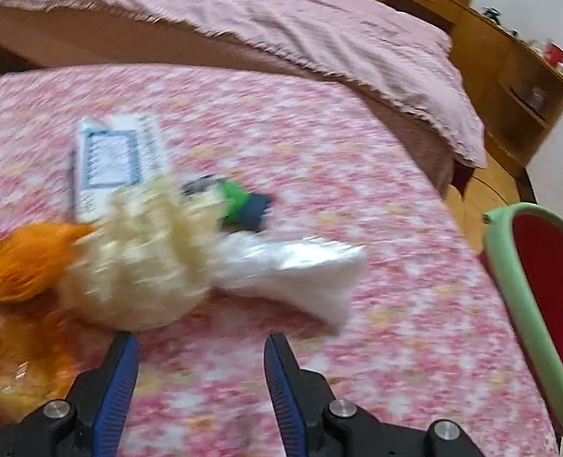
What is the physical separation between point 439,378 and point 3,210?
25.0cm

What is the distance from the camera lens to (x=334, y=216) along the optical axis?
8.69 inches

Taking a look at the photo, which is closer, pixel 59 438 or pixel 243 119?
pixel 59 438

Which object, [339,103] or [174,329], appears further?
[339,103]

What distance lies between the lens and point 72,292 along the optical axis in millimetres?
105

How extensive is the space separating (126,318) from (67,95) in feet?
0.68

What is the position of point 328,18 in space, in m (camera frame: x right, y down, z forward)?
(0.164, -0.598, 0.902)

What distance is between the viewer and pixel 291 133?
27.3 cm

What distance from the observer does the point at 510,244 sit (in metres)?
0.25

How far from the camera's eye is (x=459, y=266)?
0.759ft

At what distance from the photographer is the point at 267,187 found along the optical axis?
0.22m

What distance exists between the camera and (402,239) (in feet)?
0.76

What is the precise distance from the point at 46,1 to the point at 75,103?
1.01 meters

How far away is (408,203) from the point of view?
259 mm

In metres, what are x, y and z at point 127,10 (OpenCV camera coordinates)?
(-0.362, -0.577, 0.739)

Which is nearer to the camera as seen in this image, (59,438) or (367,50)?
(59,438)

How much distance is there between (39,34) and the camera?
0.86m

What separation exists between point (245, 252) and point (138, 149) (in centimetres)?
9.0

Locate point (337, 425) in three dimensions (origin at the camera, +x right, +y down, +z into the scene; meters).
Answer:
(0.015, 0.045, 0.073)

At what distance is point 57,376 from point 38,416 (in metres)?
0.05

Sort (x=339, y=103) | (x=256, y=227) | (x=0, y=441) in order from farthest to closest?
(x=339, y=103) > (x=256, y=227) > (x=0, y=441)

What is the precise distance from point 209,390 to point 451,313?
0.15 metres

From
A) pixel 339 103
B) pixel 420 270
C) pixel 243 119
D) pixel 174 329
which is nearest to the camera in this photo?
pixel 174 329
